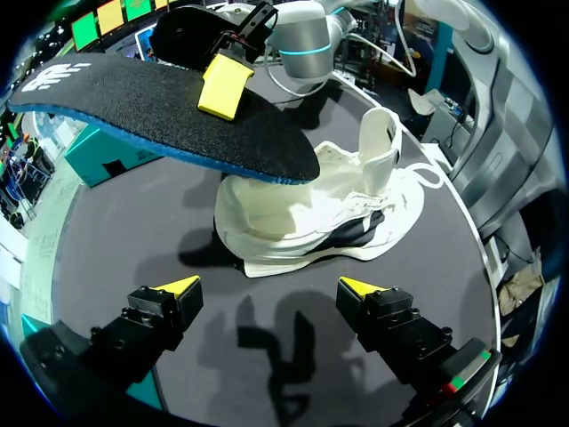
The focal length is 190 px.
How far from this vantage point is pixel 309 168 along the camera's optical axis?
0.408ft

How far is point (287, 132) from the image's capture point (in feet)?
0.427

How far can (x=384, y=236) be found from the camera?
0.652 feet

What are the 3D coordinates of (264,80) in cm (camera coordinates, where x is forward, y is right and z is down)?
(58.1, -5.3, -49.9)

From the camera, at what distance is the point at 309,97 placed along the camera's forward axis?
48.4 centimetres

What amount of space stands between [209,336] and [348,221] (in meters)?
0.205

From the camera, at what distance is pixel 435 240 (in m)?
0.235

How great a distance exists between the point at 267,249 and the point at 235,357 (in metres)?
0.143

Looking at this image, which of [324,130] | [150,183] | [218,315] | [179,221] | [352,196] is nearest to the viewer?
[352,196]

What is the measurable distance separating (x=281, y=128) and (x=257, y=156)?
0.164ft

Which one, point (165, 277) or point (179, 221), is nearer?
point (165, 277)

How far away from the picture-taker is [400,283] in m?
0.206

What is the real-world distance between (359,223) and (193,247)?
0.712 feet

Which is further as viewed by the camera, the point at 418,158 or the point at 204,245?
the point at 418,158

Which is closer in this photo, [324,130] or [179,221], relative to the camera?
[179,221]

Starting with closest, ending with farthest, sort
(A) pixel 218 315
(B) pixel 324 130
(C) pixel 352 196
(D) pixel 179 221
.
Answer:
(C) pixel 352 196 < (A) pixel 218 315 < (D) pixel 179 221 < (B) pixel 324 130

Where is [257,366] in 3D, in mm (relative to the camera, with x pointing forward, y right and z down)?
(163, -24, 177)

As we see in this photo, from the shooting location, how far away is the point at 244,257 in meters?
0.189

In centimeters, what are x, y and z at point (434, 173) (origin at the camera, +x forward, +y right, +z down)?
(31.8, 36.1, -9.1)

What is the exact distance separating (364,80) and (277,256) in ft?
10.500

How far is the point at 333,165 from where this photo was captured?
192mm

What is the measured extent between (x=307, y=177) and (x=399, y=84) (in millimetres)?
3878

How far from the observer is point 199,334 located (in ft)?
0.598
